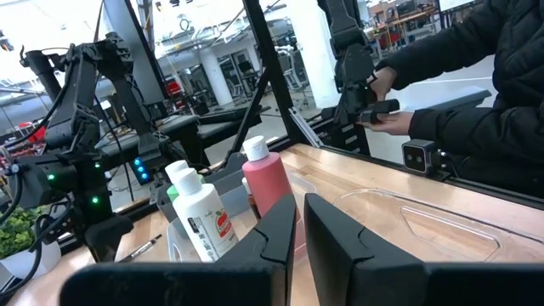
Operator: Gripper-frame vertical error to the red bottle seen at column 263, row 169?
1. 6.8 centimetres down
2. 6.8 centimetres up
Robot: 1
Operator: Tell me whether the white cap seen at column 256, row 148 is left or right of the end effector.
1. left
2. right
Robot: 1
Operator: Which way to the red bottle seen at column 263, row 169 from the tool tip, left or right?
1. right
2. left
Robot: 2
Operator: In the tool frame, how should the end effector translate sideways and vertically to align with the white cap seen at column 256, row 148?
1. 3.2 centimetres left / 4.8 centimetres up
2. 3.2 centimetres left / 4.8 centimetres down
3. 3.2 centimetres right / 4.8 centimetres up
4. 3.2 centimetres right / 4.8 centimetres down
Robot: 2
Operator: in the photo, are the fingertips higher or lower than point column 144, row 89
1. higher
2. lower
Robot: 2
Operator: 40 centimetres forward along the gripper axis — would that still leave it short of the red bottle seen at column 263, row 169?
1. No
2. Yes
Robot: 1
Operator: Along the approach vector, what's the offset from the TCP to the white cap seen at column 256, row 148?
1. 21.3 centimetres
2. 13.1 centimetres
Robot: 1
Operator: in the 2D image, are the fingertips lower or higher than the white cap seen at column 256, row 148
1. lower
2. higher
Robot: 1
